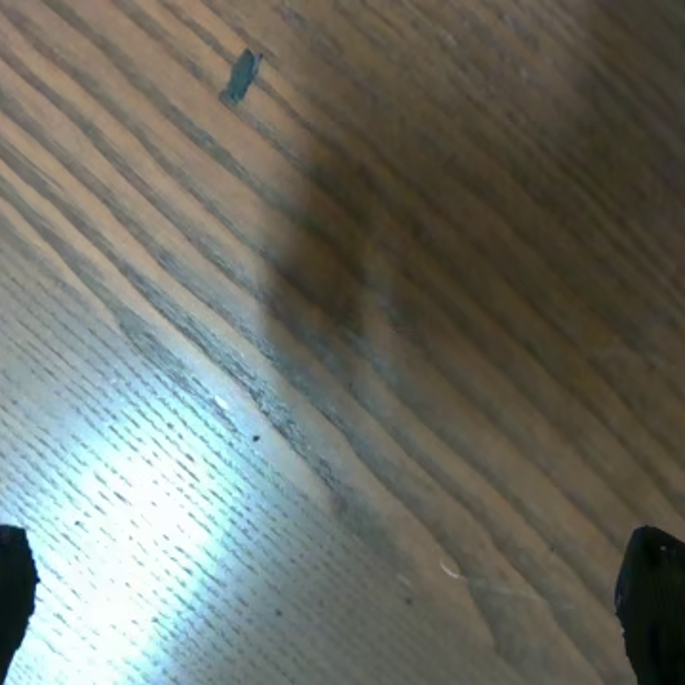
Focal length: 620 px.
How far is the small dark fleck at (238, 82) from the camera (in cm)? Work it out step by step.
True span ~ 1.5 cm
Edges: (227, 105), (254, 53)
Span in pixels = sqrt((254 - 227)**2 + (105 - 53)**2) = 59 px
Depth = focal length * true span / span in pixels = 620 * 1.5 / 59 = 15.8 cm
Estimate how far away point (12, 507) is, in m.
0.184
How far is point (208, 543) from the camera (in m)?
0.182
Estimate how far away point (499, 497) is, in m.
0.177
